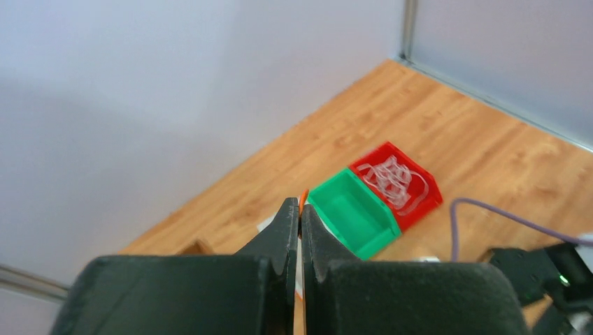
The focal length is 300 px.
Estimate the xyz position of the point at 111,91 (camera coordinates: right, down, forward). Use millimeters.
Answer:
(-347, -144, 545)

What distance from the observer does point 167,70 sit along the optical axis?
0.587m

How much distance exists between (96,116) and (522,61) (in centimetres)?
98.6

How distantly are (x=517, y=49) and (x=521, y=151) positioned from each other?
0.264m

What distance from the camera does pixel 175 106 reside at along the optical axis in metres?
0.640

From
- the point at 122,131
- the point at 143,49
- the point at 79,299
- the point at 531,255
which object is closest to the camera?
the point at 79,299

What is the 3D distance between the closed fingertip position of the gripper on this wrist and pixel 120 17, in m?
0.527

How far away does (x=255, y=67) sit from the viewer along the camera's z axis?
2.324ft

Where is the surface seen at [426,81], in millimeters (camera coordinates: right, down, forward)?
(380, -273, 918)

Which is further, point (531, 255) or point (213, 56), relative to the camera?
point (213, 56)

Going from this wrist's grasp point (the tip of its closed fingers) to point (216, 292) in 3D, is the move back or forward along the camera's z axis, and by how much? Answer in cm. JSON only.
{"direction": "back", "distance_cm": 11.7}

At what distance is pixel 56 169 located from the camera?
562 millimetres

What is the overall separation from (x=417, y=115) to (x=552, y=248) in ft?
1.699

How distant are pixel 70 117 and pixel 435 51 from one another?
975 mm

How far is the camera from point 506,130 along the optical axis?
0.763 meters

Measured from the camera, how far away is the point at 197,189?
81.5 centimetres

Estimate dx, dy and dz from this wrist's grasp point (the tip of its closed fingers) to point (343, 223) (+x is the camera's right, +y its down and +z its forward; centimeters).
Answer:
(9.5, 10.3, 54.3)

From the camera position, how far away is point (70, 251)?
2.225ft

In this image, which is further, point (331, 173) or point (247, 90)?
point (331, 173)

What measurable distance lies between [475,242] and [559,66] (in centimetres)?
47.8

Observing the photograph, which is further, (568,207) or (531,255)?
(568,207)

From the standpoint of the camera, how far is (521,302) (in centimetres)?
36.3

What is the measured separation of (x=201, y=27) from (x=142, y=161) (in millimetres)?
313

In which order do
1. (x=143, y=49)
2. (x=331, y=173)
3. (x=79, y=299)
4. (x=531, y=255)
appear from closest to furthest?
(x=79, y=299)
(x=531, y=255)
(x=143, y=49)
(x=331, y=173)

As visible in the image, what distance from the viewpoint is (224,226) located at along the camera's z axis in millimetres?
748

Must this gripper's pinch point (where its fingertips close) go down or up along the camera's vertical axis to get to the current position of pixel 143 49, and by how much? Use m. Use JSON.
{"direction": "up", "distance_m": 0.237}

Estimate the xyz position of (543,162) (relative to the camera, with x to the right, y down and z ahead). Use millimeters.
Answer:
(561, -18, 692)
